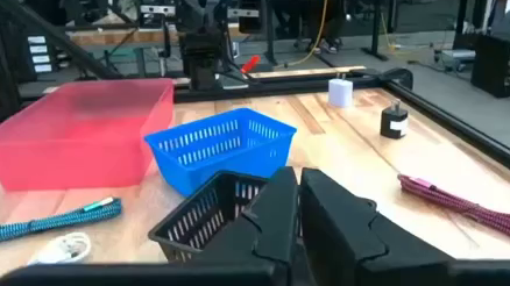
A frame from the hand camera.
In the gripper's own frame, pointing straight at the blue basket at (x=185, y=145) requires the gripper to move down.
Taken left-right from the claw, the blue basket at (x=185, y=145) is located 11.7 cm to the left.
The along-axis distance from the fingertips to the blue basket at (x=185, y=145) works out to 34.7 cm.
